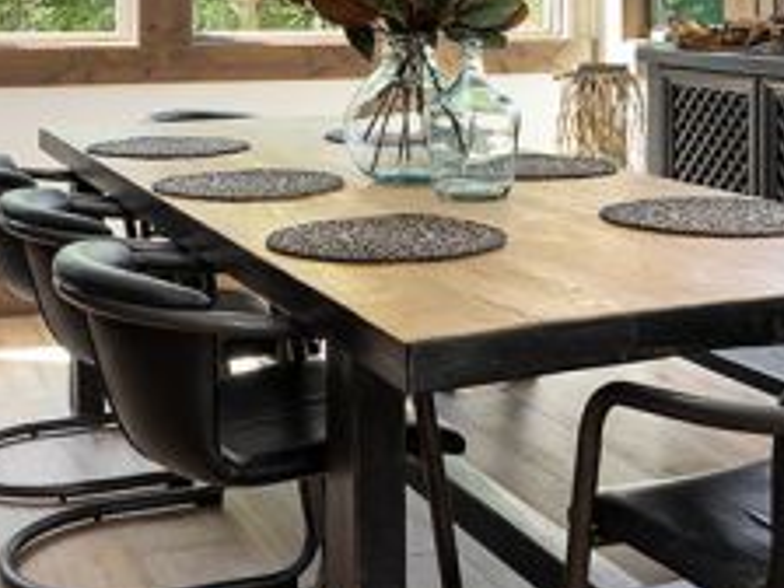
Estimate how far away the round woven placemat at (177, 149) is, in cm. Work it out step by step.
Edge pixels: (87, 146), (250, 146)
Physical size: about 35.7 cm
Apparent size = 250 - 87 = 163 px
Focal length: about 1590 px
Distance = focal length * physical size / apparent size = 1590 * 35.7 / 163 = 348.2 cm
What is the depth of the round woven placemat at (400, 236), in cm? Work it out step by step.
Edge pixels: (265, 245), (505, 234)
Physical size: about 35.6 cm
Apparent size = sqrt((505 - 265)^2 + (245 - 234)^2) = 240 px
Distance = focal length * physical size / apparent size = 1590 * 35.6 / 240 = 235.8 cm
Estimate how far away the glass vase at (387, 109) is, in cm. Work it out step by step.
Edge pixels: (402, 37), (382, 184)
Physical size: about 27.8 cm
Apparent size = sqrt((402 - 382)^2 + (184 - 37)^2) = 148 px
Distance = focal length * physical size / apparent size = 1590 * 27.8 / 148 = 298.7 cm
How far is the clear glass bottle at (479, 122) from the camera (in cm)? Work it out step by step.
Edge pixels: (472, 44), (472, 201)
Physical size: about 28.2 cm
Apparent size = 201 - 44 = 157 px
Distance = focal length * physical size / apparent size = 1590 * 28.2 / 157 = 285.6 cm
